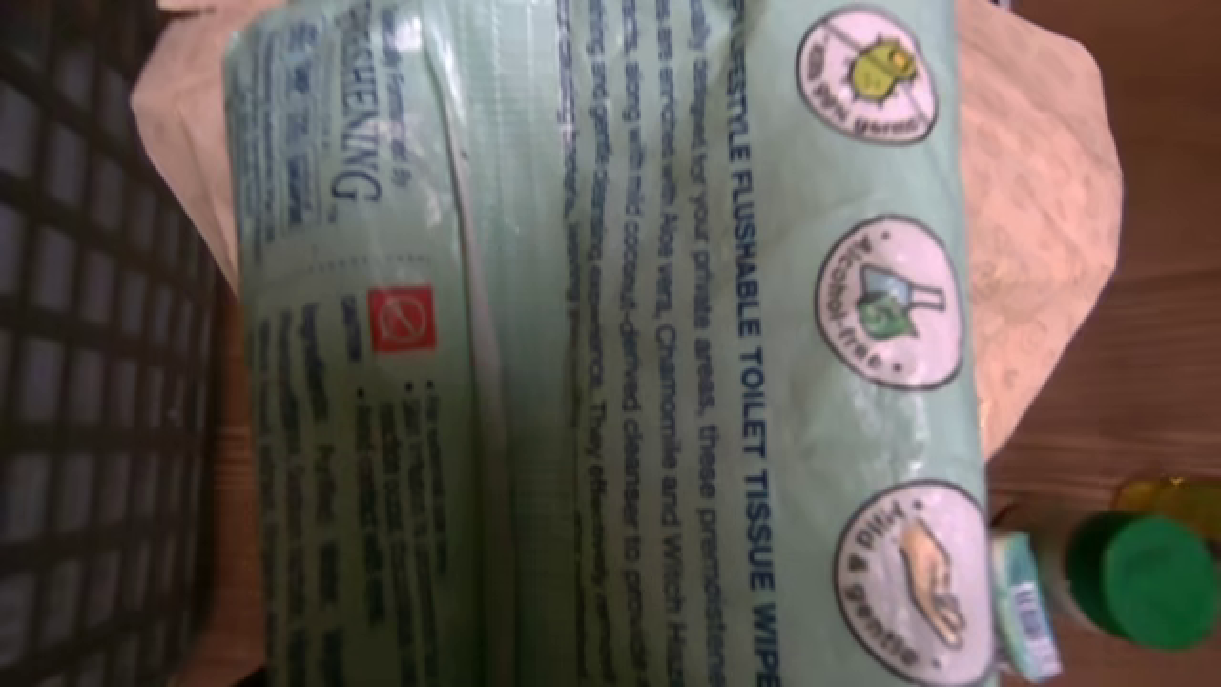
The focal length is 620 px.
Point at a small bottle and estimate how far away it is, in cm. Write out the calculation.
Location: (1126, 562)
Edges: (1103, 632), (1115, 512)
Apparent size = √((1115 − 1103)² + (632 − 512)²) = 121 px
Actual size ≈ 6.0 cm
Depth = focal length × actual size / apparent size = 620 × 6.0 / 121 = 30.7 cm
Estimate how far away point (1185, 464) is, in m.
0.421
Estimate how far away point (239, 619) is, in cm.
33.6
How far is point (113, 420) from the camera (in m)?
0.231
